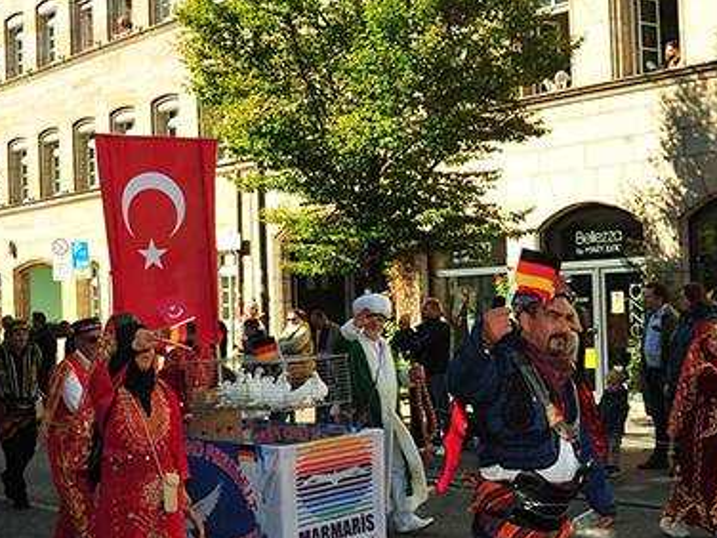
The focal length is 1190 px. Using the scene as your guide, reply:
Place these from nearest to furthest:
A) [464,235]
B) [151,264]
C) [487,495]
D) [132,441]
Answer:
[487,495] → [132,441] → [151,264] → [464,235]

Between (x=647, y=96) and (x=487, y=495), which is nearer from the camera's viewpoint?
(x=487, y=495)

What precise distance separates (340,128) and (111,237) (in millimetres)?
8599

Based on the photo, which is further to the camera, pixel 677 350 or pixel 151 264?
pixel 677 350

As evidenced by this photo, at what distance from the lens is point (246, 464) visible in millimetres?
7516

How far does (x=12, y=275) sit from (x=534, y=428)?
32.6 m

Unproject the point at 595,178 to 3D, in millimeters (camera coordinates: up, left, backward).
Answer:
(1474, -3873, -19554)

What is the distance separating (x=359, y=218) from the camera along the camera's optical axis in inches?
653

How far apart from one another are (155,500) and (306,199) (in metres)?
11.6

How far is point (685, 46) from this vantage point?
18.5 meters

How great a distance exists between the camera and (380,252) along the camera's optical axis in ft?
55.1

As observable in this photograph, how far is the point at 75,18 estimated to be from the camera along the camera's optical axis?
32.9 m

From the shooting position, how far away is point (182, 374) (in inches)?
335

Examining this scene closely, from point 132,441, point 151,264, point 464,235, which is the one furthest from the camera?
point 464,235

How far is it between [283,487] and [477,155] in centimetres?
1042

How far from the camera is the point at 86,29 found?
107ft

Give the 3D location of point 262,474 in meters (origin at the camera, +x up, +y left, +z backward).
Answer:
(-1.28, 0.60, -7.40)

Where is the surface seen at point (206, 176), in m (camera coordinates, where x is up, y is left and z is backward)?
(0.61, 1.00, -7.93)

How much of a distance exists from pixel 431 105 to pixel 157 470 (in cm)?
1060

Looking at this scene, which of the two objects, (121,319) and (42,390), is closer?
(121,319)

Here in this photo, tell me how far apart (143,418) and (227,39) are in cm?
1133

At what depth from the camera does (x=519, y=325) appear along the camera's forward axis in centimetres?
499

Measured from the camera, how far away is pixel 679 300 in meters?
17.6
